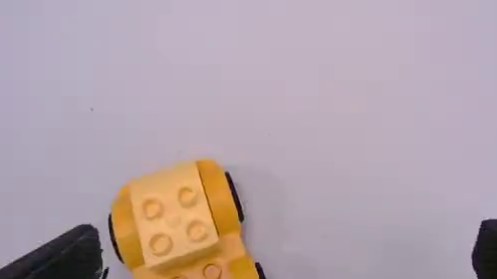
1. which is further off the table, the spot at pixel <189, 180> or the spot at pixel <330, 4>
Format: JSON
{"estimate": "spot at pixel <189, 180>"}
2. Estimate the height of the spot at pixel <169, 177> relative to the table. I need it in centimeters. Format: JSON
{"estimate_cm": 3.7}
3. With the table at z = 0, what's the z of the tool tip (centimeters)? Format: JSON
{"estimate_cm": 11.8}
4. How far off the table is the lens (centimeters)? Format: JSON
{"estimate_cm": 21.8}
